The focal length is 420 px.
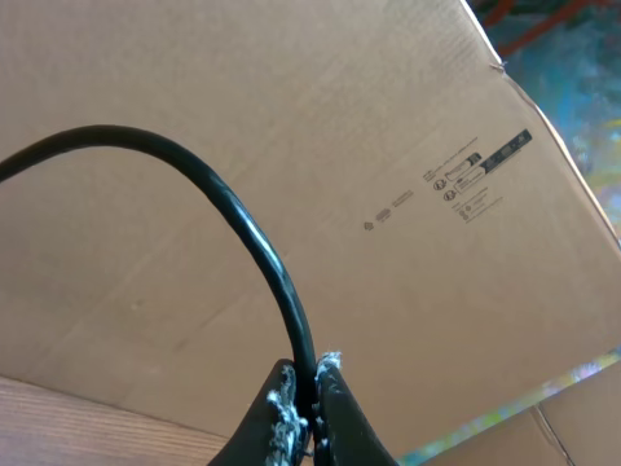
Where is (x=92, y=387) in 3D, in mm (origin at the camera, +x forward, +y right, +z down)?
(659, -343, 243)

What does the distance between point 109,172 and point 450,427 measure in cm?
90.3

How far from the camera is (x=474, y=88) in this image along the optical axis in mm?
454

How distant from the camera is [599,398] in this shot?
851 millimetres

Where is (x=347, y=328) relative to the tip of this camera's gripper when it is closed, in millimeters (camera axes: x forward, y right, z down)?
(576, 59, 118)

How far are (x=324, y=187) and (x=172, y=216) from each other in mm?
181

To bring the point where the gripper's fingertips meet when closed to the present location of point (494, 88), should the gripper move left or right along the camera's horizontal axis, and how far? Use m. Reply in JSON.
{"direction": "right", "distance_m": 0.203}

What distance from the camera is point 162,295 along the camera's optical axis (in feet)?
1.858

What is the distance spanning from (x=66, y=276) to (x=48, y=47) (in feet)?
0.902

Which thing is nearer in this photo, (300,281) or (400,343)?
(300,281)

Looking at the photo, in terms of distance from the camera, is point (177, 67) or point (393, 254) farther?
point (393, 254)

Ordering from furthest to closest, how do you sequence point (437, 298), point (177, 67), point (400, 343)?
point (400, 343)
point (437, 298)
point (177, 67)

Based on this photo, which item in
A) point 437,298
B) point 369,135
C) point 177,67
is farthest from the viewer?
point 437,298

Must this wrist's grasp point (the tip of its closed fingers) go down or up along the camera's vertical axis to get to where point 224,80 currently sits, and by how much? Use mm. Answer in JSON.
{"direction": "up", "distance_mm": 181}

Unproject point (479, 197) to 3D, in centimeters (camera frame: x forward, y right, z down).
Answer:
(54.8, 22.1, -4.7)

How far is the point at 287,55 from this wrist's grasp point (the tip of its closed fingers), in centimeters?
36.8

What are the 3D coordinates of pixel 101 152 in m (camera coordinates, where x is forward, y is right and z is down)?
(0.430, -0.214, -0.083)

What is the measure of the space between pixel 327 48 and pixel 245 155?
14.0 centimetres

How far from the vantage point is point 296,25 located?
38.7 cm

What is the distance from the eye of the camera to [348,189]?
510mm

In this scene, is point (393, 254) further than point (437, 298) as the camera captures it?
No

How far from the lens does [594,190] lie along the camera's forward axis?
1091 mm

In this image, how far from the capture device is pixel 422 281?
0.630 m

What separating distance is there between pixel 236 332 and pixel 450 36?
0.481m

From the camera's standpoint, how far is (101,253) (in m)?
0.506

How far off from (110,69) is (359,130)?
0.826 feet

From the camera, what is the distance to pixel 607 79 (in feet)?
4.136
